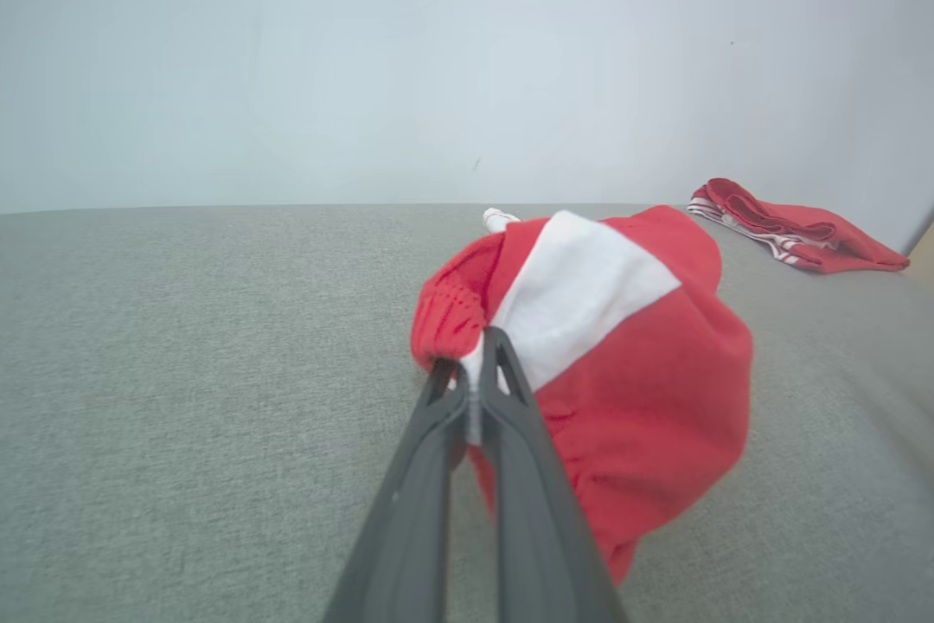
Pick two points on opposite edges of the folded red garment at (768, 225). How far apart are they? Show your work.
Actual size ~ 24.8 cm
Endpoints: (691, 199), (903, 270)
Size in pixels = sqrt((903 - 691)**2 + (270 - 199)**2) = 224 px
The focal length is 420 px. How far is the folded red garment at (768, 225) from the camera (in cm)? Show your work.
Distance from the camera = focal length * actual size / size in pixels = 420 * 24.8 / 224 = 46.5 cm
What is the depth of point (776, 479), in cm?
21.2
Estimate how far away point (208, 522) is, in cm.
15.9
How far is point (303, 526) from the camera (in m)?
0.16
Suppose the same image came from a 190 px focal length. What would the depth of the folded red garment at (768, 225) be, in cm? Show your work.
Distance from the camera = focal length * actual size / size in pixels = 190 * 24.8 / 224 = 21.0 cm
